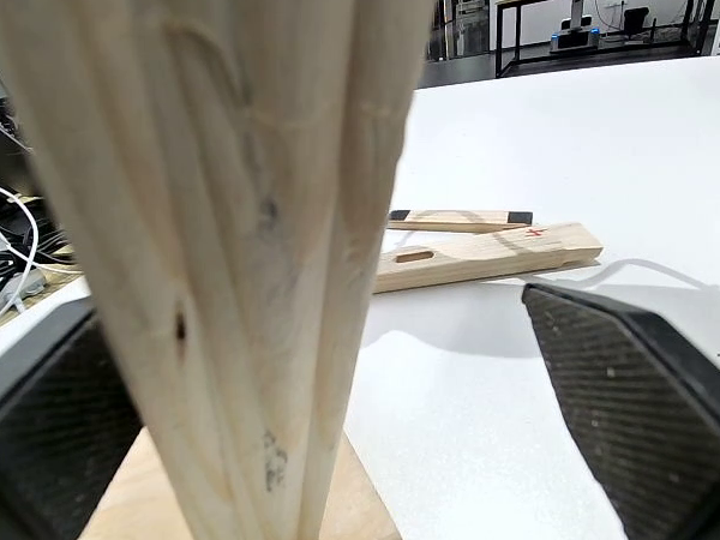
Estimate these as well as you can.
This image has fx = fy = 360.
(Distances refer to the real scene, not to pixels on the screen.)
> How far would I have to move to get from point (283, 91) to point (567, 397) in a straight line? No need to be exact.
80 mm
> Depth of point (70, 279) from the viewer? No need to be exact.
430 mm
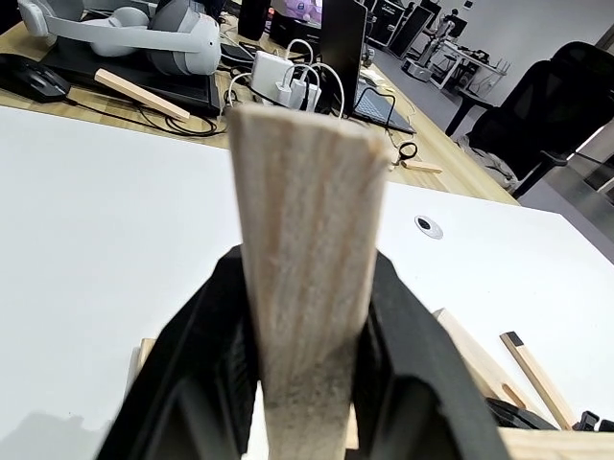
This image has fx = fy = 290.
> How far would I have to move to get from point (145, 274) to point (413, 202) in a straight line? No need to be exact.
484 mm
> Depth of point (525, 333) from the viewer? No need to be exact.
430 mm
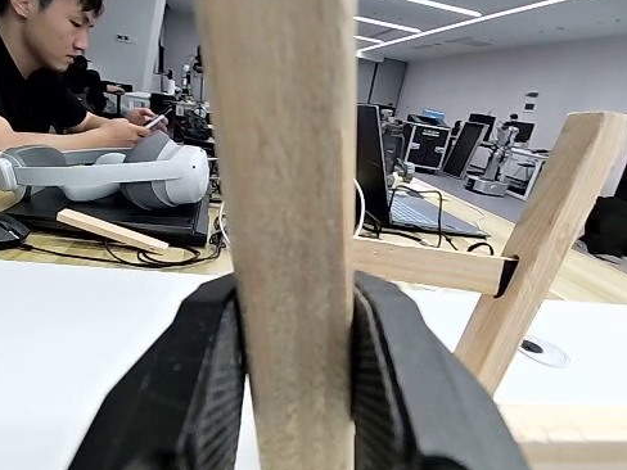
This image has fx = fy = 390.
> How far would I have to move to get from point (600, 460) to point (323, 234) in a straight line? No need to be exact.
124 mm
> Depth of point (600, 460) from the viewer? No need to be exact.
120 mm
